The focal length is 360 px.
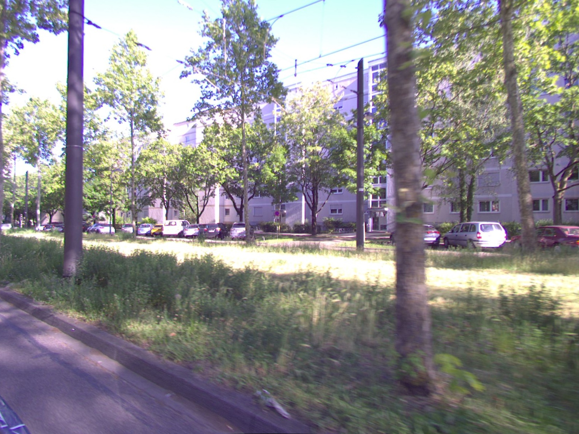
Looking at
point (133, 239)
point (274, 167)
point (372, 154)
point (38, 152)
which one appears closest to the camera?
point (133, 239)

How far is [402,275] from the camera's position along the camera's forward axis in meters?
9.13

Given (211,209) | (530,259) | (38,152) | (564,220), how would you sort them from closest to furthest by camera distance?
(530,259) < (564,220) < (38,152) < (211,209)

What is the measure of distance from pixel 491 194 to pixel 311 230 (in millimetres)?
18964

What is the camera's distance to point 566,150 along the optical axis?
974 inches

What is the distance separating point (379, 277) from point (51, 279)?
7640 millimetres

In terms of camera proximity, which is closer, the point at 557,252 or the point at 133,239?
the point at 557,252

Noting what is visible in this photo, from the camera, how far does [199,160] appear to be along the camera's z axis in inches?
1485

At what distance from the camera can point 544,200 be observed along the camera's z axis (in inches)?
1399

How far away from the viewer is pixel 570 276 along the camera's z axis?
9.07 metres

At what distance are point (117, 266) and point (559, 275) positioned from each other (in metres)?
10.3

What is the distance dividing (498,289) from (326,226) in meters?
33.5

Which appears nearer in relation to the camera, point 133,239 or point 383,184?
point 133,239

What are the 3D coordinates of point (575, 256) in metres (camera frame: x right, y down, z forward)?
(8.02, 1.09, 10.51)

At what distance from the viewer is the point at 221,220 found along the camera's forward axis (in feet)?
203

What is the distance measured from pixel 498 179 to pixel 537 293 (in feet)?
115

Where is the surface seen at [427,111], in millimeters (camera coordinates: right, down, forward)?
(1066, -788, 2835)

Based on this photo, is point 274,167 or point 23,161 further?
point 23,161

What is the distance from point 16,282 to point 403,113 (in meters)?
8.48

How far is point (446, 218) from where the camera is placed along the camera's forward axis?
4037 centimetres

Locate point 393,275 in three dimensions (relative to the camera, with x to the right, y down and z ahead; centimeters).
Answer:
(251, 138, 882)

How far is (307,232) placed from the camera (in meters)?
42.1

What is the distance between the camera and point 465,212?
3316 cm
